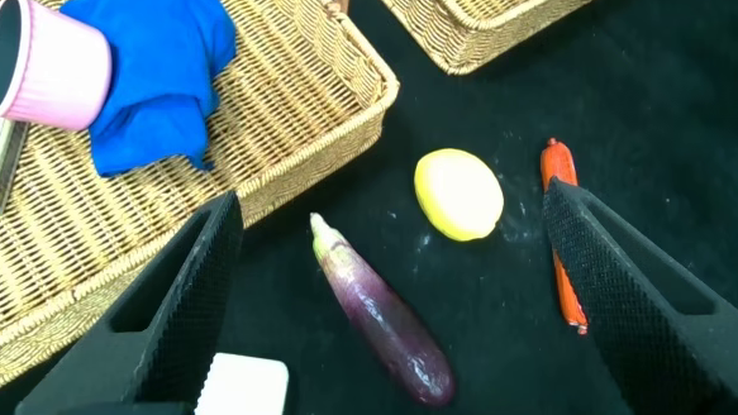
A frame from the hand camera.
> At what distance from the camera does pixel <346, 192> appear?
I'd estimate 363 mm.
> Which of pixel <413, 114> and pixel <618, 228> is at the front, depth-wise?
It's pixel <618, 228>.
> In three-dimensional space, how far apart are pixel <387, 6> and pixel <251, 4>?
144 mm or so.
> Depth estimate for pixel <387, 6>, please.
Maybe 445 mm.
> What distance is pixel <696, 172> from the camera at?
Close to 433 mm.
